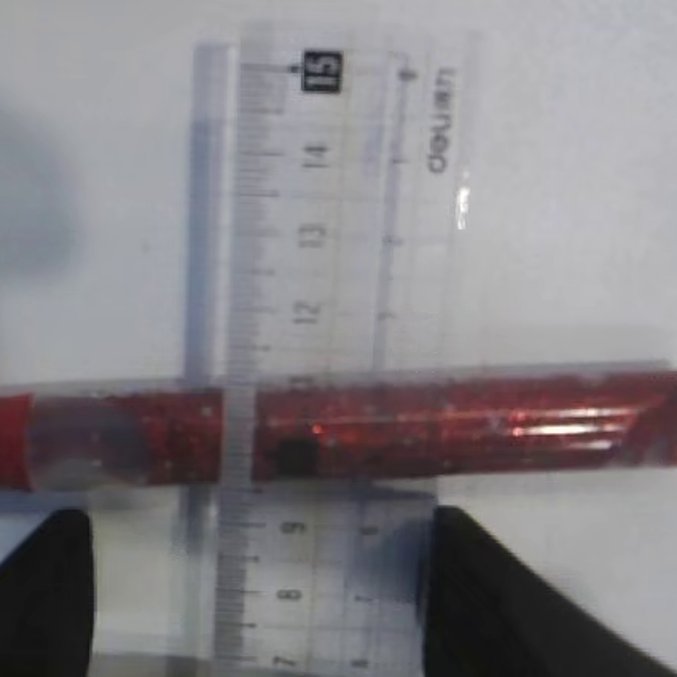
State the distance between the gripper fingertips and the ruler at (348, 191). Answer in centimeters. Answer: 6cm
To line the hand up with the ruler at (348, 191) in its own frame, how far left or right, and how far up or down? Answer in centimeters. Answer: right 1cm, up 5cm
